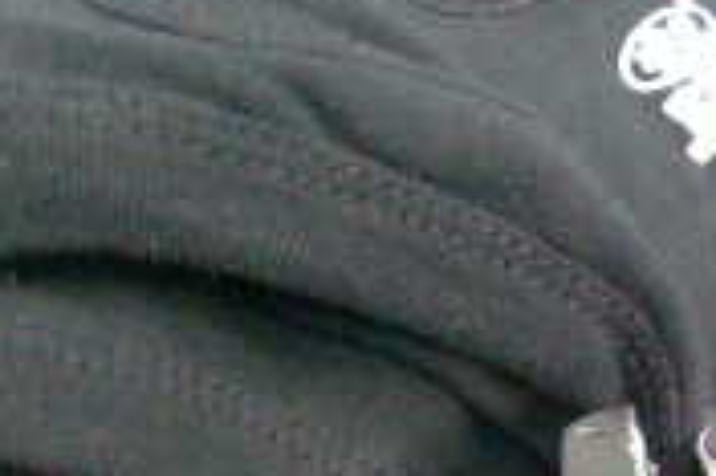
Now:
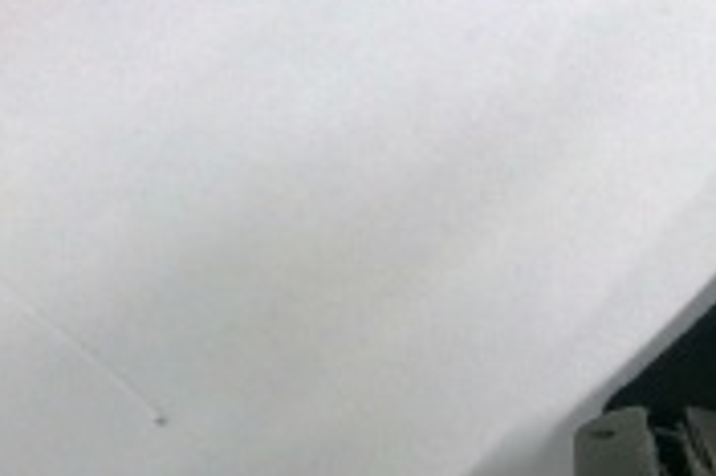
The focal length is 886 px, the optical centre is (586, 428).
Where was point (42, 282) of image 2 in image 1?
out of view
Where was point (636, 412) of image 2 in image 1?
moved
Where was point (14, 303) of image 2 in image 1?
out of view
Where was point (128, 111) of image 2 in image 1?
out of view
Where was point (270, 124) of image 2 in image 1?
out of view
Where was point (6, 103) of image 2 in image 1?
out of view
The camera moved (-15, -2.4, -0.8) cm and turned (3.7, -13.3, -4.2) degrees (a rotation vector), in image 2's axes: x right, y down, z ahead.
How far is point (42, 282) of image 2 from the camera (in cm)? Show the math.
Match in image 1: out of view, so can't triangulate
Depth ~ 11.5 cm
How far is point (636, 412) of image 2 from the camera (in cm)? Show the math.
Match in image 1: it moved, so can't triangulate
Depth ~ 11.0 cm
